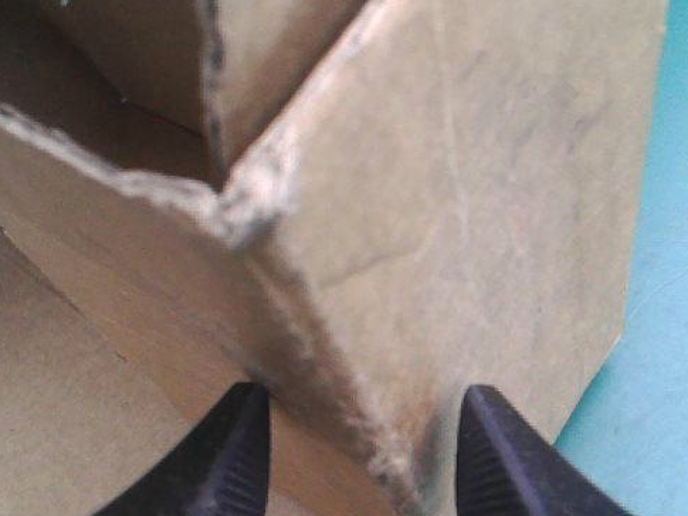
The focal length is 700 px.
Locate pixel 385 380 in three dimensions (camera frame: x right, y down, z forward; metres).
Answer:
(0.006, 0.018, 0.104)

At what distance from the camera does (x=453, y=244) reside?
0.106 m

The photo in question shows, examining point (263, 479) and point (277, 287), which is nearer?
point (277, 287)

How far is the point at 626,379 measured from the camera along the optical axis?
0.243 metres

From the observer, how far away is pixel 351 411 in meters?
0.105

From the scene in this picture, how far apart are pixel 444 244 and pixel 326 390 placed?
2.8 cm

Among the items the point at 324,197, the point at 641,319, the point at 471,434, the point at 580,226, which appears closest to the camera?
the point at 324,197

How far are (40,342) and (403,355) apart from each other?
0.833 ft

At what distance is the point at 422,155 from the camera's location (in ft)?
0.294

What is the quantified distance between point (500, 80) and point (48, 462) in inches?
10.09

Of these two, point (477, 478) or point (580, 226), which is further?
point (580, 226)

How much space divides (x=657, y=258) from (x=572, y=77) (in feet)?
0.551

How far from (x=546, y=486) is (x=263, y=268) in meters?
0.044

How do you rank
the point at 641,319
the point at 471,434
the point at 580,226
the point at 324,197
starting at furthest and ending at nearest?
1. the point at 641,319
2. the point at 580,226
3. the point at 471,434
4. the point at 324,197

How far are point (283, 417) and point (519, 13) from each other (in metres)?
0.085

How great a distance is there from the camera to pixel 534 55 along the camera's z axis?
0.338 ft

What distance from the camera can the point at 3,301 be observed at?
0.331m

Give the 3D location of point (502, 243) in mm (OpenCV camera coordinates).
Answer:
(28, -3, 122)

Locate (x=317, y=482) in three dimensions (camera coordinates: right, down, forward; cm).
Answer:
(-0.7, 5.7, 18.0)

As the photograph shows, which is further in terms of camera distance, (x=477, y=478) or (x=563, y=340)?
(x=563, y=340)

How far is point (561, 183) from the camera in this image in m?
0.133

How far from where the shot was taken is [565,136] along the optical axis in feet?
0.411

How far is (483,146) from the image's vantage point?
0.102 metres
